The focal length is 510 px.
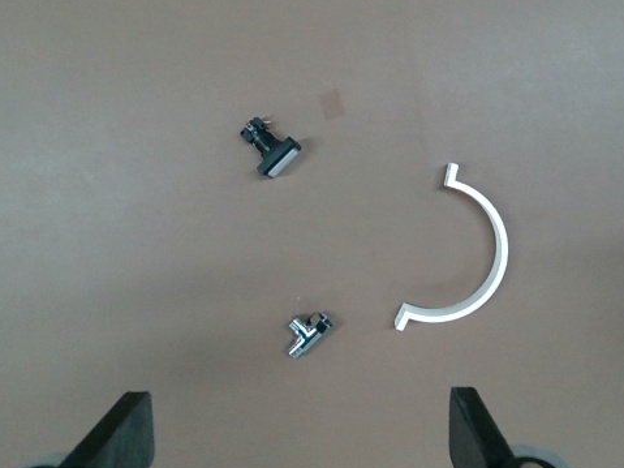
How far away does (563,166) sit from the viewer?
54.3 cm

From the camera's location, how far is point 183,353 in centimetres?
61.3

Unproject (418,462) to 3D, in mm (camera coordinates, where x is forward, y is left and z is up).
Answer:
(604, -127, -270)

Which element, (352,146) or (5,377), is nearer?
(352,146)

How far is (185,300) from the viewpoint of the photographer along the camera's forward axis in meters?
0.604

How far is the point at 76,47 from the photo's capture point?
1.895 ft

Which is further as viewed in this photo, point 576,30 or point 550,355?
point 550,355

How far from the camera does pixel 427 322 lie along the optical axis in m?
0.581

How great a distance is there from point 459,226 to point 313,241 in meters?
0.166

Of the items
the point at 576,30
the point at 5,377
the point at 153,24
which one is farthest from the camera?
the point at 5,377

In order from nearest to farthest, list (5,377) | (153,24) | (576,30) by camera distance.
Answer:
(576,30) < (153,24) < (5,377)

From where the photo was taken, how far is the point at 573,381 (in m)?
0.574

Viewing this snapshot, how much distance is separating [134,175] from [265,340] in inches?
9.64

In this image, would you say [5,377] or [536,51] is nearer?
[536,51]

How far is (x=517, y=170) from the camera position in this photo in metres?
0.549

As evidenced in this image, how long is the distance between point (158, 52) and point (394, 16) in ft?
0.880

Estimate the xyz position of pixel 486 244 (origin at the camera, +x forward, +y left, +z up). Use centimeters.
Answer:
(56.2, -19.7, -1.2)

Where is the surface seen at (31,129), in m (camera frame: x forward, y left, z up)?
(0.595, 0.326, 0.122)

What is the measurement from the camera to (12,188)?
1.991 ft

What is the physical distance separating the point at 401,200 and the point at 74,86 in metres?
0.397

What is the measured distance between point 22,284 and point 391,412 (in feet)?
1.527

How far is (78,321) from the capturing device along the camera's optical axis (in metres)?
0.620

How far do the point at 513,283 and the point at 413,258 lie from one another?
0.117m
